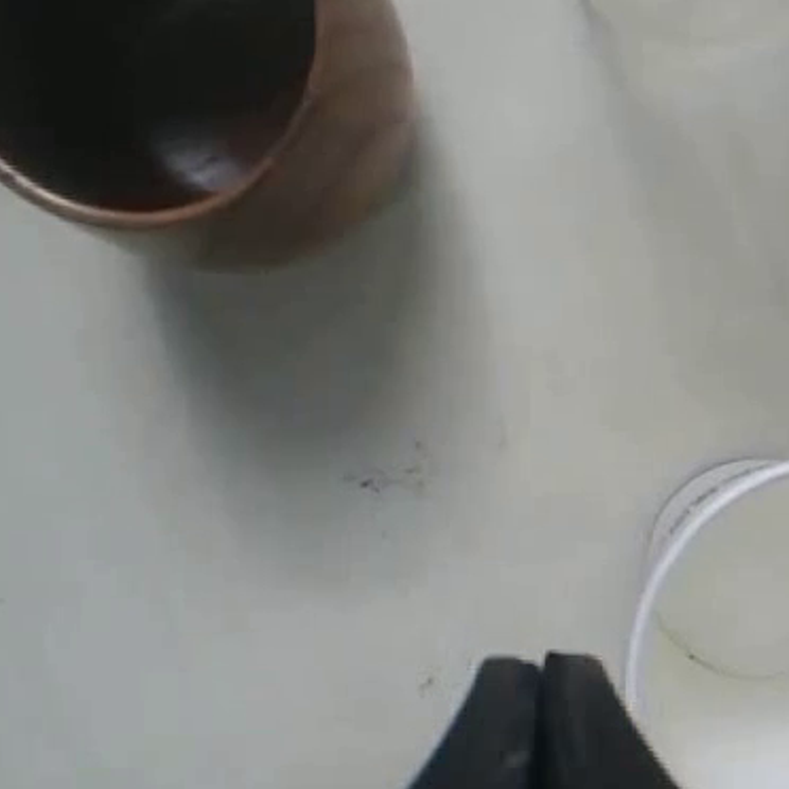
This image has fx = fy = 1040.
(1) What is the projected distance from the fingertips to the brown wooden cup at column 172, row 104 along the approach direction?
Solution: approx. 13.8 cm
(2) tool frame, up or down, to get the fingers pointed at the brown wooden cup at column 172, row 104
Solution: up
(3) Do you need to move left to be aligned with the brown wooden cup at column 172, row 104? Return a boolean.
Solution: true
